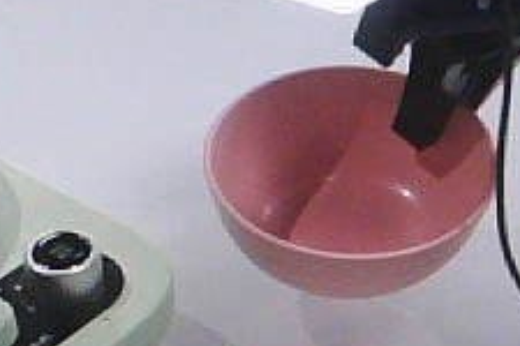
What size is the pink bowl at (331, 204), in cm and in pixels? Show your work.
Real size: about 13.2 cm
Edges: (209, 182), (491, 182)
Apparent size = 491 - 209 = 282 px
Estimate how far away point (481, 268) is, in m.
0.590
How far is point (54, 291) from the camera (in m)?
0.479
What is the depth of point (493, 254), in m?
0.598
